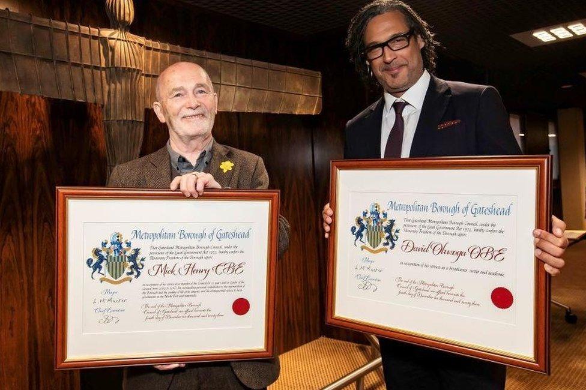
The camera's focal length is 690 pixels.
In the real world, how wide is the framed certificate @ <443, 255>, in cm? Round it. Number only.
54
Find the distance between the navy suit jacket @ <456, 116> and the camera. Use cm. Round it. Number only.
176
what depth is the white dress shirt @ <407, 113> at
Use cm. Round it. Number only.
184
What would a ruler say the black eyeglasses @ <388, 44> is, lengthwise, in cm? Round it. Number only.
14
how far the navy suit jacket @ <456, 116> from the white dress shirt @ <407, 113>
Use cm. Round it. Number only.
14
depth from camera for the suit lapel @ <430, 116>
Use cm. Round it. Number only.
177
